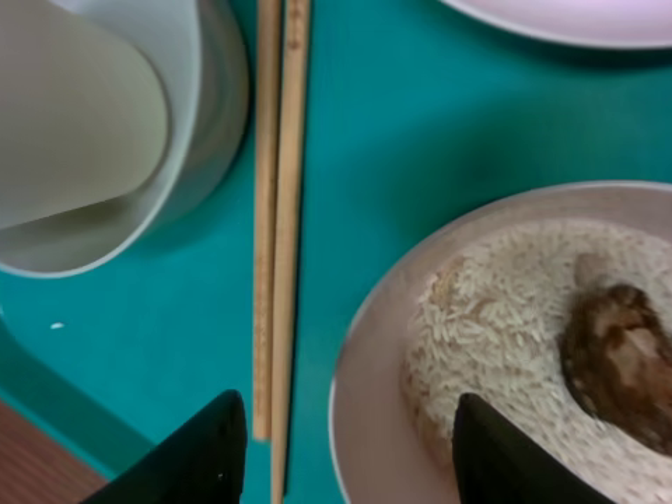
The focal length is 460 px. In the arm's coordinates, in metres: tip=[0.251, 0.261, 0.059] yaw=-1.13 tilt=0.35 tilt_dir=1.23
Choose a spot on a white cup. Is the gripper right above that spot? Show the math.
White cup: at (35, 109)
Where the gripper would land: (391, 327)
Offset right in the picture ≈ -0.066 m
Offset up in the picture ≈ 0.063 m
Picture right, in the arm's axes = (cos(yaw), sin(yaw)) = (cos(-1.13), sin(-1.13)) = (0.427, -0.904)
Picture up, in the arm's axes = (-sin(yaw), cos(yaw)) = (0.904, 0.427)
Move = offset right · picture right + offset up · picture up = -0.066 · (0.427, -0.904) + 0.063 · (0.904, 0.427) = (0.029, 0.087) m
New position = tip + move = (0.251, 0.261) + (0.029, 0.087) = (0.280, 0.348) m
Length of the move = √(0.029² + 0.087²) = 0.092 m
Lined up (within 0.02 m)? 0.092 ≥ 0.02, so no
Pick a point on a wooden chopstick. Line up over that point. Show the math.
Wooden chopstick: at (282, 291)
Where the gripper would land: (391, 327)
Offset right in the picture ≈ -0.039 m
Offset up in the picture ≈ 0.009 m
Picture right, in the arm's axes = (cos(yaw), sin(yaw)) = (cos(-1.13), sin(-1.13)) = (0.427, -0.904)
Picture up, in the arm's axes = (-sin(yaw), cos(yaw)) = (0.904, 0.427)
Move = offset right · picture right + offset up · picture up = -0.039 · (0.427, -0.904) + 0.009 · (0.904, 0.427) = (-0.009, 0.039) m
New position = tip + move = (0.251, 0.261) + (-0.009, 0.039) = (0.242, 0.300) m
Length of the move = √((-0.009)² + 0.039²) = 0.040 m
Lined up to begin with (within 0.02 m)? 0.040 ≥ 0.02, so no
